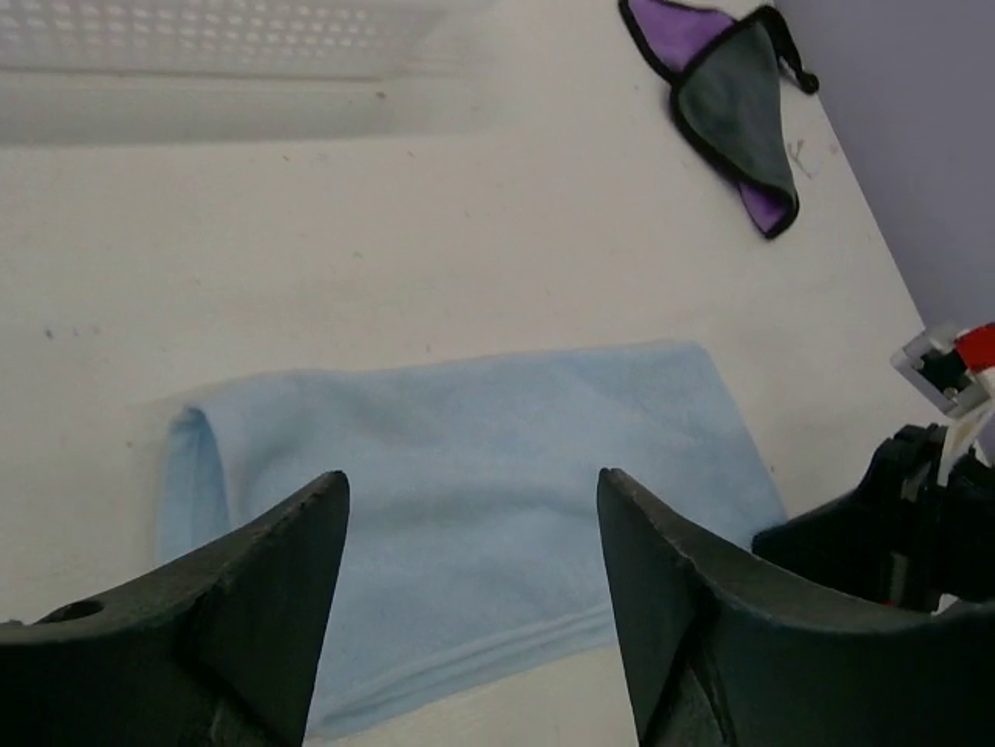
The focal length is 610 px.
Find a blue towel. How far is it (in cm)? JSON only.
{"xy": [471, 579], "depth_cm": 33.5}
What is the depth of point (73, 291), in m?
0.289
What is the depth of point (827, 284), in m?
0.579
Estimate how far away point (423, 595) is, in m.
0.320
